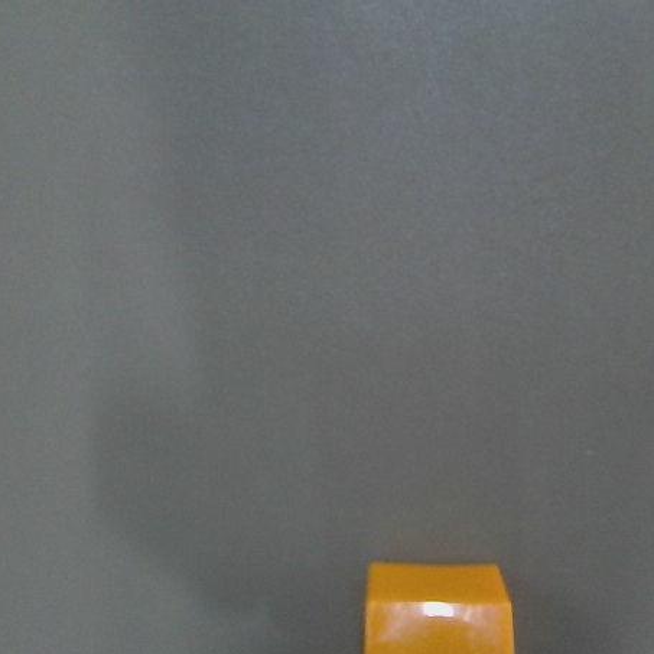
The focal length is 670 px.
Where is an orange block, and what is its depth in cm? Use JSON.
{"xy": [439, 635], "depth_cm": 13.5}
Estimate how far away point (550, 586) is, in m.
0.16
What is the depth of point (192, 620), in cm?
16.6
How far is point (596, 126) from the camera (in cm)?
15.3
